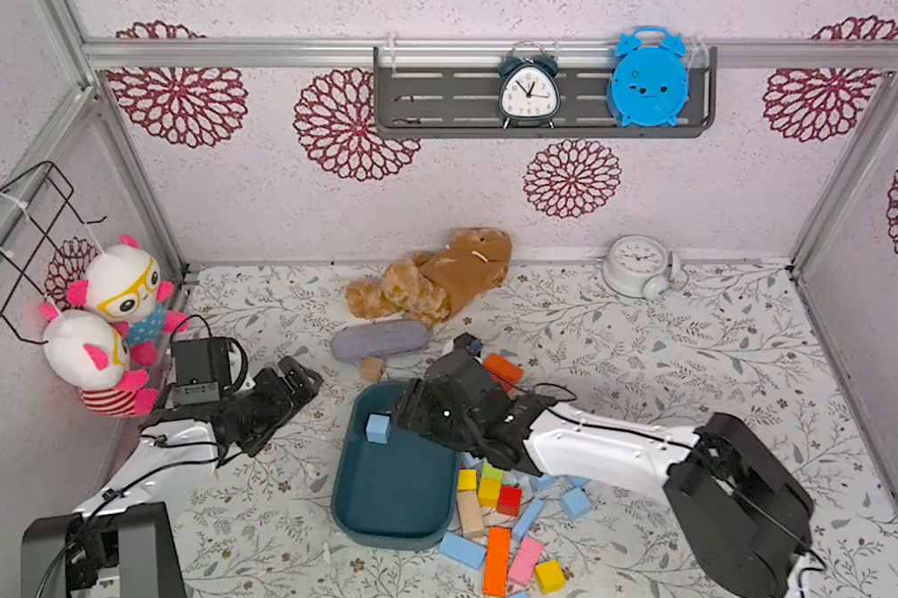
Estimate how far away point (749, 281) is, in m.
1.223
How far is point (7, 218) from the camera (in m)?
0.776
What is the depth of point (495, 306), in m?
1.181
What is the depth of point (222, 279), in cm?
122.4
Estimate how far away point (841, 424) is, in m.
1.023
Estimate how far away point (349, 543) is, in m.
0.894
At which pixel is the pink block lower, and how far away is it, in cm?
(531, 551), 88.8 cm
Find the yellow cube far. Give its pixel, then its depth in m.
(551, 578), 0.856 m
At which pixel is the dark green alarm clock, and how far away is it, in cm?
(528, 88), 91.8 cm
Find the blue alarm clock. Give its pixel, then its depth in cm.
(649, 82), 91.6 cm
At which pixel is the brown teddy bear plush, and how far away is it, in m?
(433, 285), 1.078 m
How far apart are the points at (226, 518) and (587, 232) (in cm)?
79.1
